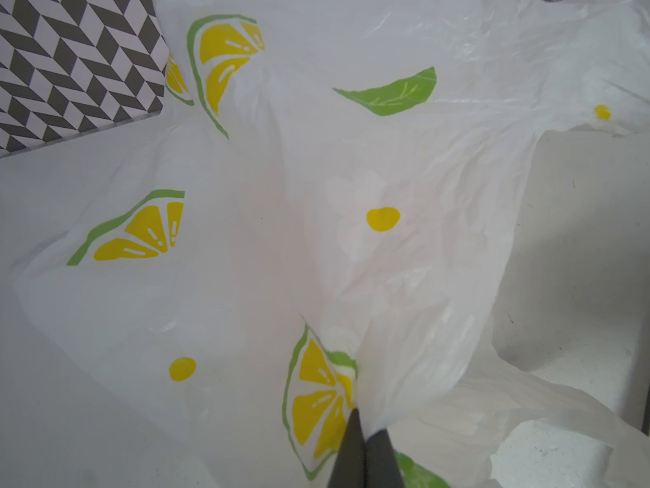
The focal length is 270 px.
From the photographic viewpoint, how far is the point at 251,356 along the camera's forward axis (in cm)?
25.1

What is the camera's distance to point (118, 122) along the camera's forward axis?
43.2 cm

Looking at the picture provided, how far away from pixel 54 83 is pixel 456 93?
1.599 ft

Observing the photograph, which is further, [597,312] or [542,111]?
[597,312]

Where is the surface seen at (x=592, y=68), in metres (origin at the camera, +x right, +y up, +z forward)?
(0.124, 0.077, 0.120)

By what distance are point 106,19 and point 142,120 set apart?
0.103 metres

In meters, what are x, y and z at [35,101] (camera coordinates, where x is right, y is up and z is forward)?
(-0.366, 0.168, 0.394)

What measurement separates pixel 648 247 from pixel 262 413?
1.297 feet

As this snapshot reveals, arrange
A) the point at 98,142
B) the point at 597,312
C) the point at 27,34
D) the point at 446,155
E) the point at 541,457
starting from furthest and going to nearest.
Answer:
the point at 98,142 → the point at 27,34 → the point at 597,312 → the point at 541,457 → the point at 446,155

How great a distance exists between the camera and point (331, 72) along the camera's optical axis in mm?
135

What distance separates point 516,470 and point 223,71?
31.0cm

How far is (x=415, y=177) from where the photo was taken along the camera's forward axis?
0.383ft

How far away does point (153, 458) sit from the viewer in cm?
23.0

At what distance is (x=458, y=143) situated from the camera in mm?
119

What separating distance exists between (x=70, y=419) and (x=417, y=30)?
15.05 inches

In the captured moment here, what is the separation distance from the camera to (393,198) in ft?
0.368

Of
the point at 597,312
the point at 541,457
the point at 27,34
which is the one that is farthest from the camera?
the point at 27,34

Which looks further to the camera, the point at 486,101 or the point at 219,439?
the point at 219,439

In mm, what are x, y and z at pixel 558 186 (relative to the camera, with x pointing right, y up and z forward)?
(258, 60, 282)

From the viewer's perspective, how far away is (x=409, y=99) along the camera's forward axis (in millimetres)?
127

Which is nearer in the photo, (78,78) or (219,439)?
(219,439)

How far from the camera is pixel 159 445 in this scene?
23.3 centimetres

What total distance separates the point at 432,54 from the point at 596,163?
0.299m
